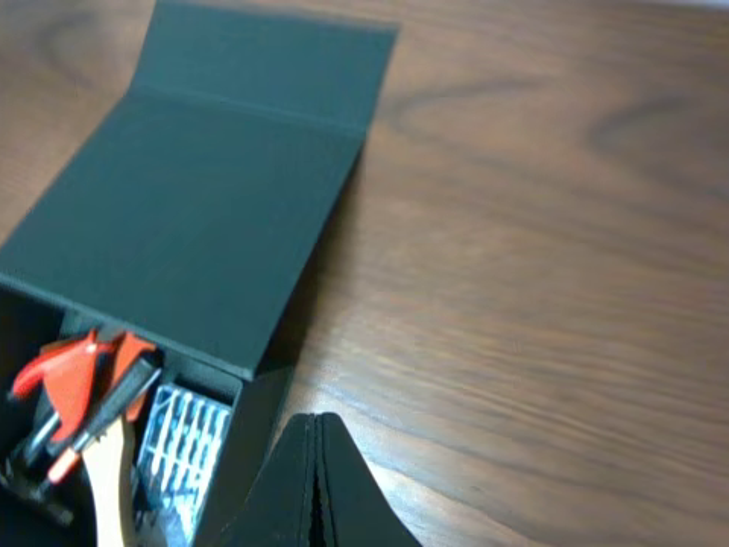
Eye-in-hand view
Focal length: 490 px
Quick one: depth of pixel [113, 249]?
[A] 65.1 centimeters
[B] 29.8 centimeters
B
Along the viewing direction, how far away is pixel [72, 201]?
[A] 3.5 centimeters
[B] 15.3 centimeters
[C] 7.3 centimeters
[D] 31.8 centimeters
D
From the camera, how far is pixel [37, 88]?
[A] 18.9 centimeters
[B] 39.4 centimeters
B
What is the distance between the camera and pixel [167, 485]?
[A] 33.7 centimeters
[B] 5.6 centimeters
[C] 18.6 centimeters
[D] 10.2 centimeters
A
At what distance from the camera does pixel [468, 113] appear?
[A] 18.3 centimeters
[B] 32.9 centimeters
B
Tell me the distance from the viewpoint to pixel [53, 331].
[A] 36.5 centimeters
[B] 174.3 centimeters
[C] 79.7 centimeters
A
